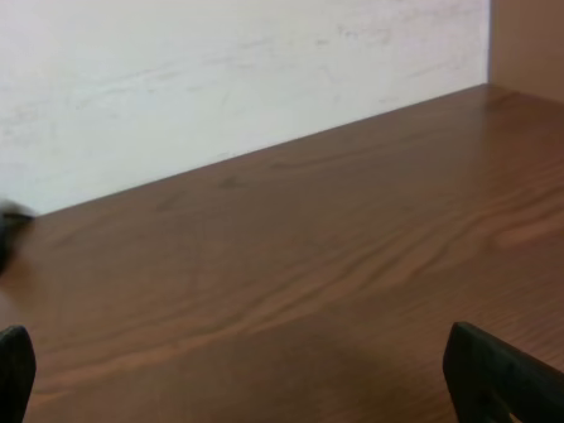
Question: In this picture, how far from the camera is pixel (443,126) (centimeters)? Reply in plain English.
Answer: Seen from the camera, pixel (443,126) lies at a depth of 56.8 centimeters.

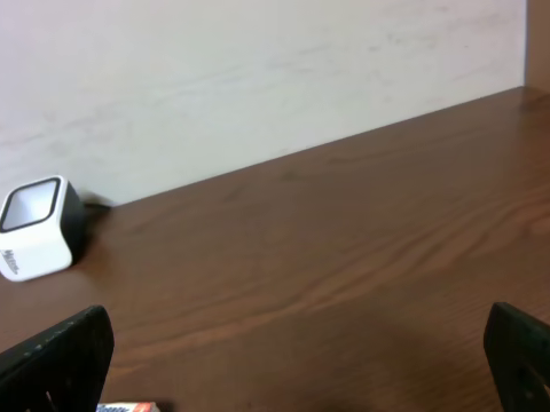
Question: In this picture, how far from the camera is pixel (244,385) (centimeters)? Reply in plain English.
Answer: Seen from the camera, pixel (244,385) lies at a depth of 27.2 centimeters.

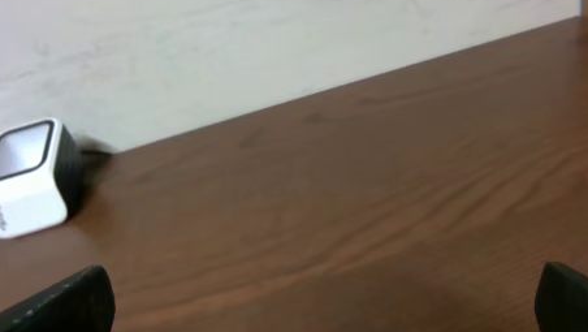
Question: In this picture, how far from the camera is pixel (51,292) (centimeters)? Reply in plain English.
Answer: Seen from the camera, pixel (51,292) lies at a depth of 8.4 centimeters.

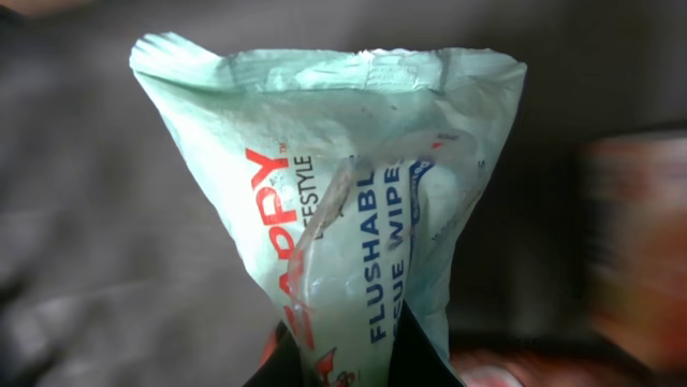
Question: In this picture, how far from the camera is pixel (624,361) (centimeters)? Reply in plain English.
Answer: Seen from the camera, pixel (624,361) lies at a depth of 13.3 centimeters.

